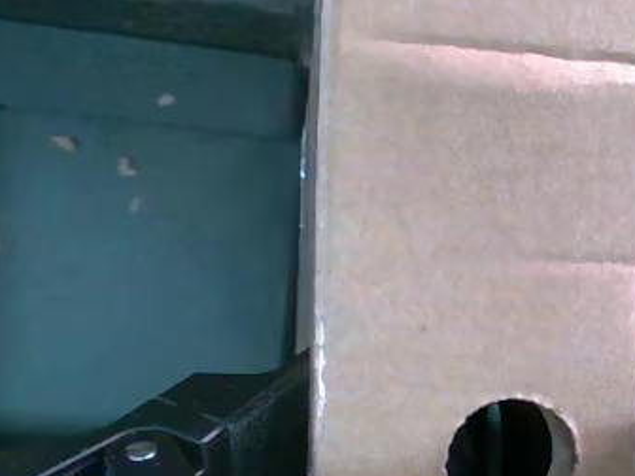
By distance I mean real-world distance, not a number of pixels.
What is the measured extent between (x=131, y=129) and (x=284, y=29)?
0.363 feet

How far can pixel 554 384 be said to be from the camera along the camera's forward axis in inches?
4.80

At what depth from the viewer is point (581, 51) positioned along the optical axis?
12.3 cm

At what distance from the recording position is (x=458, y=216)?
123mm

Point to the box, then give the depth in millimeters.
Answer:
(477, 189), 123 millimeters

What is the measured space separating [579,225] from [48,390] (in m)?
0.38

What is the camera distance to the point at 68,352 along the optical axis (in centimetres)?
44.2

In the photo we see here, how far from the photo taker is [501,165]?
12.3 cm

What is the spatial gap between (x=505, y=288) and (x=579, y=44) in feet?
0.13

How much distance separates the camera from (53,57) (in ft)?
1.37

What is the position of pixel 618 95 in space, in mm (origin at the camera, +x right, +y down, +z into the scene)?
(46, -22, 123)

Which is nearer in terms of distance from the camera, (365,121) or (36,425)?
(365,121)

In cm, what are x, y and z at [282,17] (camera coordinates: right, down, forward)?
(-1.3, -9.0, 35.0)

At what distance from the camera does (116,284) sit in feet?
1.45

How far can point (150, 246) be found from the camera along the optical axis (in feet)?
1.46

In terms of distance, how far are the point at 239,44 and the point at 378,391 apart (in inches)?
12.11

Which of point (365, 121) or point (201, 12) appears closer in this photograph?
point (365, 121)
